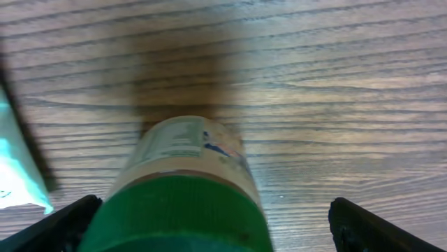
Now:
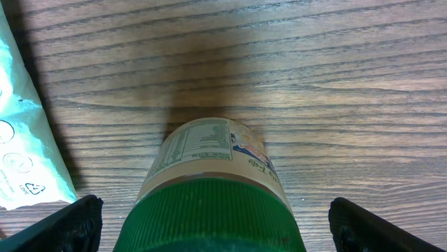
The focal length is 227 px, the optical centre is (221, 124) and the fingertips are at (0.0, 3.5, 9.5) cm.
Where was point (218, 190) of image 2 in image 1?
[181, 187]
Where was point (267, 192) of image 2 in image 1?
[234, 189]
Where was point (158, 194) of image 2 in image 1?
[124, 193]
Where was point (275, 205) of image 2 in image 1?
[242, 202]
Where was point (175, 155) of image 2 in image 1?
[147, 153]
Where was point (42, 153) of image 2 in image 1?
[8, 154]
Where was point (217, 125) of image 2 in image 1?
[191, 123]
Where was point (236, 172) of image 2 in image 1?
[204, 169]
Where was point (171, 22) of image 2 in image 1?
[144, 19]
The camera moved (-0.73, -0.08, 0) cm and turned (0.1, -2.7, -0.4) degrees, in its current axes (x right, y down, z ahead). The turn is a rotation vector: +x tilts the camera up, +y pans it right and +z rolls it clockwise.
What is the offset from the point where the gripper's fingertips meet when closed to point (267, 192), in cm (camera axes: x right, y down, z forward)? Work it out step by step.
In image 1: (234, 189)
Lens distortion: small
Without the rotation = (234, 189) rotated by (-0.1, 2.7, 0.4) degrees = (244, 190)
Parallax in x = 244 - 267 = -23 px
Pixels from centre = 244 - 221 = 23 px
Depth = (focal length × move right - pixels from centre × move ahead) / parallax = (227 × (-0.73) - 23 × 0) / (-23) = (-165.71 - 0) / (-23) = -165.71 / (-23) = 7.2 cm
Right of the camera = (x - centre x) × depth / focal length = (267 - 221) × 7.2 / 227 = 1.5 cm
Down from the camera = (y - centre y) × depth / focal length = (192 - 124) × 7.2 / 227 = 2.2 cm
Offset = (right, down, depth) - fingertips = (1.5, 2.2, 7.2) - (0.0, 3.5, 9.5) = (1.5, -1.3, -2.3) cm
If I closed now, would that point be between the fingertips? no
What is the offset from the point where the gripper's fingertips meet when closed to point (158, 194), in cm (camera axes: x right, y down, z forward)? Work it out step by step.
In image 1: (124, 193)
Lens distortion: small
Without the rotation = (124, 193) rotated by (-0.1, 2.7, 0.4) degrees = (136, 192)
Parallax in x = 136 - 158 = -22 px
Pixels from centre = 136 - 221 = -85 px
Depth = (focal length × move right - pixels from centre × move ahead) / parallax = (227 × (-0.73) - (-85) × 0) / (-22) = (-165.71 - 0) / (-22) = -165.71 / (-22) = 7.5 cm
Right of the camera = (x - centre x) × depth / focal length = (158 - 221) × 7.5 / 227 = -2.1 cm
Down from the camera = (y - centre y) × depth / focal length = (194 - 124) × 7.5 / 227 = 2.3 cm
Offset = (right, down, depth) - fingertips = (-2.1, 2.3, 7.5) - (0.0, 3.5, 9.5) = (-2.1, -1.2, -2.0) cm
If I closed now, would that point be between the fingertips? no
